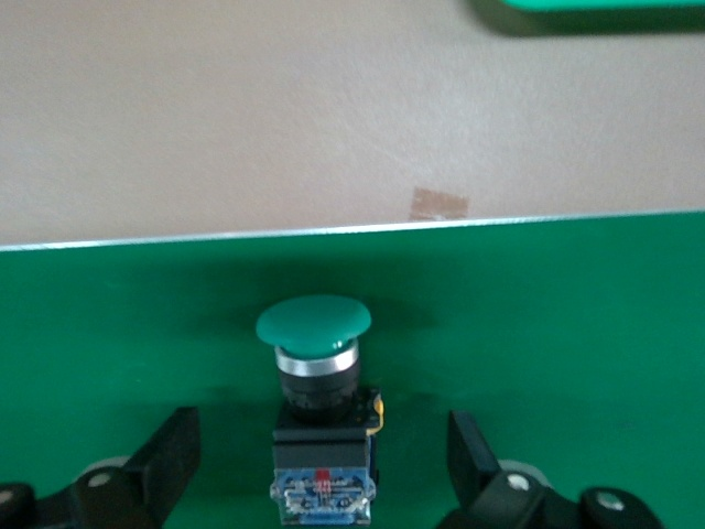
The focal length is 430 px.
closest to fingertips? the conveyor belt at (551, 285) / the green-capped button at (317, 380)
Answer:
The green-capped button.
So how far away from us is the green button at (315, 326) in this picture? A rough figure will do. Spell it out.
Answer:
Six inches.
